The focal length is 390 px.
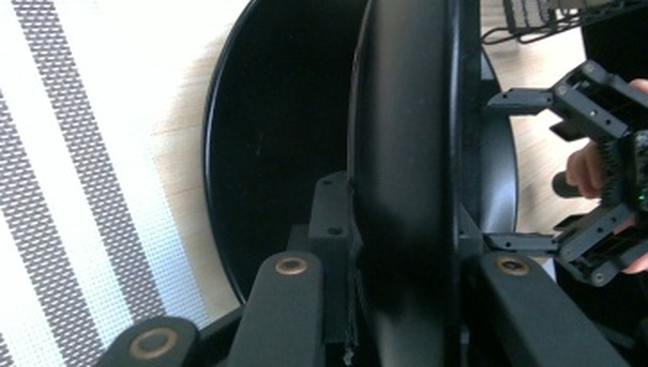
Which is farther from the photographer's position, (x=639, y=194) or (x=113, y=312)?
(x=639, y=194)

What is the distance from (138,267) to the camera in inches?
5.96

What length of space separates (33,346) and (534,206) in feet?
1.220

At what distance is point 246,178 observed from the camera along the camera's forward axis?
152 millimetres

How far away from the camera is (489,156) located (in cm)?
25.5

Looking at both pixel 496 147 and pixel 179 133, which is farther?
pixel 496 147

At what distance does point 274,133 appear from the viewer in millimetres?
169

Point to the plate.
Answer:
(409, 145)

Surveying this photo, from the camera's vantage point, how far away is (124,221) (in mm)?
149

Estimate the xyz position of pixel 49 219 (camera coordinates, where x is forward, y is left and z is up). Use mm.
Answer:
(135, 94, -12)

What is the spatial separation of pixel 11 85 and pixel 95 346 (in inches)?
3.69

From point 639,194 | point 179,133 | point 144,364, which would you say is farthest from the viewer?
point 639,194

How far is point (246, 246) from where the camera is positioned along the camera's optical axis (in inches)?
5.72

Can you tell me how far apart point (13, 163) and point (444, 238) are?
140mm

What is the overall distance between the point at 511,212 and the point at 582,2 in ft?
0.561

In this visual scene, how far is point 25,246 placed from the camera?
0.431 feet

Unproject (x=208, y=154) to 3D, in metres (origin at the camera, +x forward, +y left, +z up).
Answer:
(0.131, 0.038, 0.010)

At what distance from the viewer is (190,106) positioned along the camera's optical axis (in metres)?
0.166
